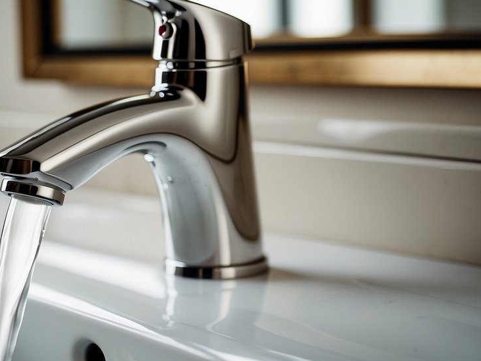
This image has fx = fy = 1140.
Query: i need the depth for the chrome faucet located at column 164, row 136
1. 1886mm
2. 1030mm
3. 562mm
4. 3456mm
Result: 3
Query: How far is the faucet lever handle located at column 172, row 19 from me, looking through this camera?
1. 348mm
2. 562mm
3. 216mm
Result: 2
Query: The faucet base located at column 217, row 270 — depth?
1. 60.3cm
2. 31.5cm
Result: 1
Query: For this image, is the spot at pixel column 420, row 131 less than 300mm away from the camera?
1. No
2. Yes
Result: 1
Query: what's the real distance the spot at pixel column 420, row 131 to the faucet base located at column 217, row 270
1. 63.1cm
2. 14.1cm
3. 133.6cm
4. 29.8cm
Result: 2
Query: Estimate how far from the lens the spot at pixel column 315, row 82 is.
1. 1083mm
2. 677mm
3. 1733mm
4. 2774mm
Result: 2
